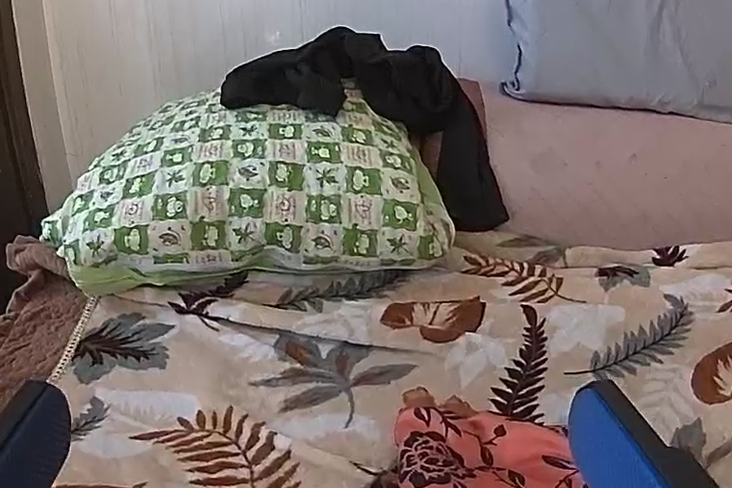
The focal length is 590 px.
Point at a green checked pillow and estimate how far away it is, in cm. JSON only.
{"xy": [250, 196], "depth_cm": 71.7}
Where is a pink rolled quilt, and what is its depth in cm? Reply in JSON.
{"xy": [653, 168], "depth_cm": 79.1}
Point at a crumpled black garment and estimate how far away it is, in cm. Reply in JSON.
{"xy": [366, 94], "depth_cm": 86.0}
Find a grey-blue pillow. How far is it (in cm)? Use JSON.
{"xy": [653, 6], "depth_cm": 81.5}
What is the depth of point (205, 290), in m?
0.768
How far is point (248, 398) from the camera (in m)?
0.589
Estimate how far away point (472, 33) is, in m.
1.016
